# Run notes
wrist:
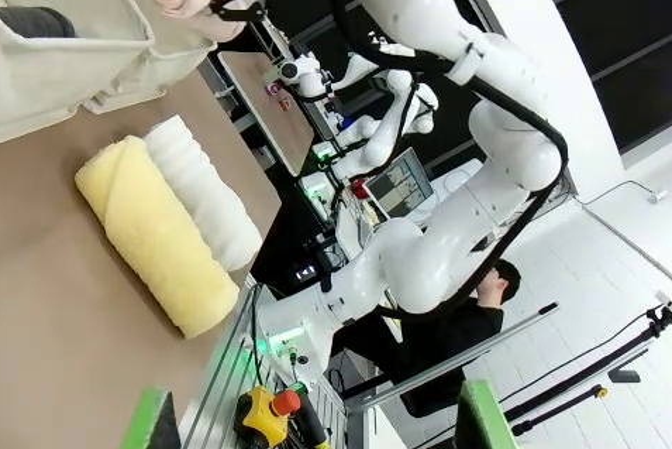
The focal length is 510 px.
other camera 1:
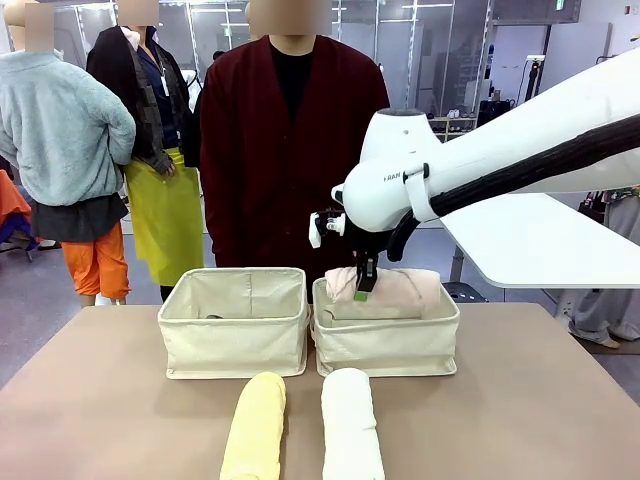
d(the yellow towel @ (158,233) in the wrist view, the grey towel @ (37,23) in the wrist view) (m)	0.244
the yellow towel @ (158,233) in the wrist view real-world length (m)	0.213
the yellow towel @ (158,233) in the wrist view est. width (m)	0.084
